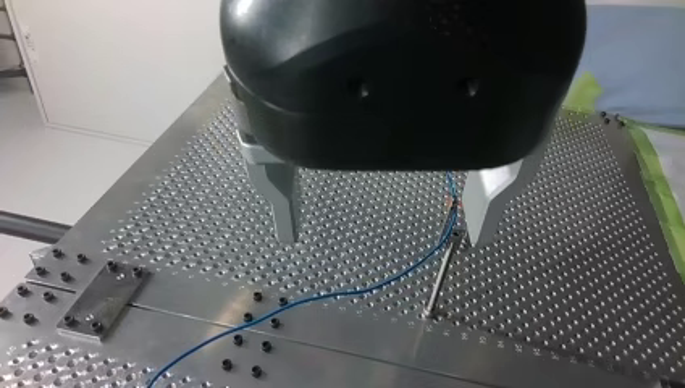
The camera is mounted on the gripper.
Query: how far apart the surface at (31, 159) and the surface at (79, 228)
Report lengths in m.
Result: 1.496 meters
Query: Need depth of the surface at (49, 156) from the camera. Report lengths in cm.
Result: 185.1 centimeters.
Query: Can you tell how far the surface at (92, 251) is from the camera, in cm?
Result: Its depth is about 58.7 centimeters.
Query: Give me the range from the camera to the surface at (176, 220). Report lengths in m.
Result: It's about 0.643 meters away.
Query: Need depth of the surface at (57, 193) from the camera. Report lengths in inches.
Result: Depth: 67.3 inches.
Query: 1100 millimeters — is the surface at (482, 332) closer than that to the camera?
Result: Yes.
